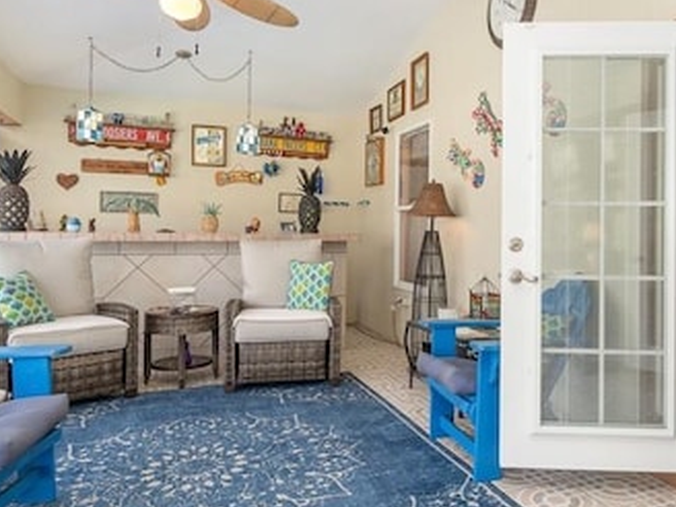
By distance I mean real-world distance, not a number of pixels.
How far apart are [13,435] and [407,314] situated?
151 inches

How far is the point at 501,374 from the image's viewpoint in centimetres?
266

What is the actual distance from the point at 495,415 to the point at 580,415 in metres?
0.40

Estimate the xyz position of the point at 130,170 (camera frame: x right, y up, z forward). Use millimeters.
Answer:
(-2237, 961, 7109)

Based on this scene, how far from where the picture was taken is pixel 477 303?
4065 millimetres

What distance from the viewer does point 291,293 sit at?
4919mm

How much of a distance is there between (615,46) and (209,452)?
2899 millimetres

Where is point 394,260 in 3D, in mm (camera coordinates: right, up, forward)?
(642, -72, 6160)

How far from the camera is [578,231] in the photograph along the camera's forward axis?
8.50ft

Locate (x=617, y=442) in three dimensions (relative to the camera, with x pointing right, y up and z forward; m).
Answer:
(1.28, -0.87, 2.49)

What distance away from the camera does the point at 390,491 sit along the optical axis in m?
2.69

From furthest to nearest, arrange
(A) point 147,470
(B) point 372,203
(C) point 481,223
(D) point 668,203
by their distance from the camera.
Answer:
(B) point 372,203 → (C) point 481,223 → (A) point 147,470 → (D) point 668,203

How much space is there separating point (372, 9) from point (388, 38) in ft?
1.72

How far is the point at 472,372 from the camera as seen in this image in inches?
117

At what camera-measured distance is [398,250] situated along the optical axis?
6.08 metres

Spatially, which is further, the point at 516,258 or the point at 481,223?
the point at 481,223

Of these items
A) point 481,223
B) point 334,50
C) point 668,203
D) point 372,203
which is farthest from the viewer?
point 372,203

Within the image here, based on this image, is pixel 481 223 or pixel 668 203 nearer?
pixel 668 203

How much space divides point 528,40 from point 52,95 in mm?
5878

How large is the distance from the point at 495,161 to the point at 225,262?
2644mm

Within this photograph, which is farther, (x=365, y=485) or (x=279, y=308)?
(x=279, y=308)

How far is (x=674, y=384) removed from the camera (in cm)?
239

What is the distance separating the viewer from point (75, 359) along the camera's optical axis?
4231 millimetres
